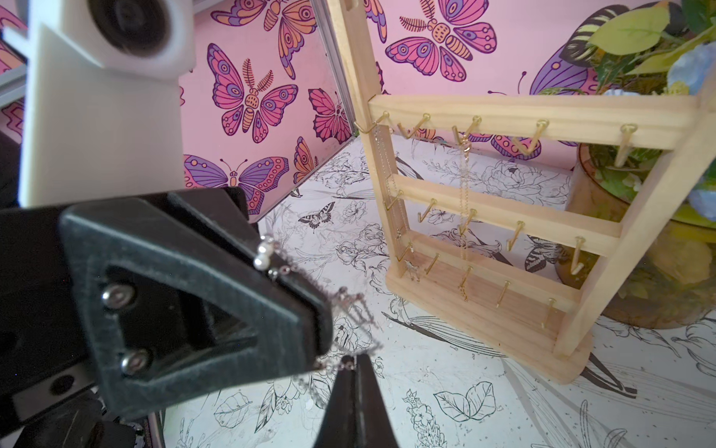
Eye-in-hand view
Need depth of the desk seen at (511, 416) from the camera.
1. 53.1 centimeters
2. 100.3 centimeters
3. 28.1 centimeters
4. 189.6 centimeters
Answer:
3
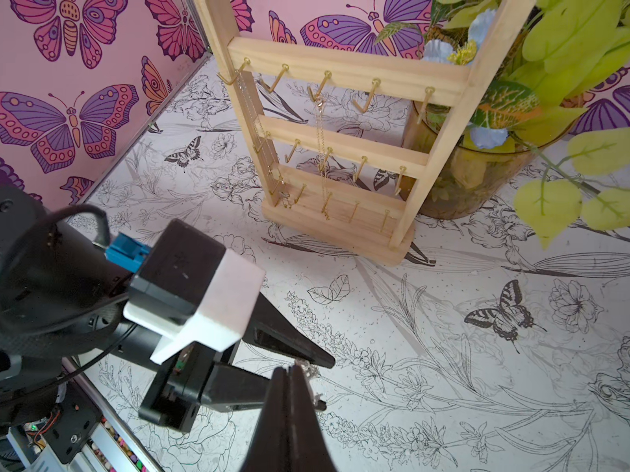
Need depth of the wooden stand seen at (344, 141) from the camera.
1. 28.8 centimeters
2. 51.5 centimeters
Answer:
1
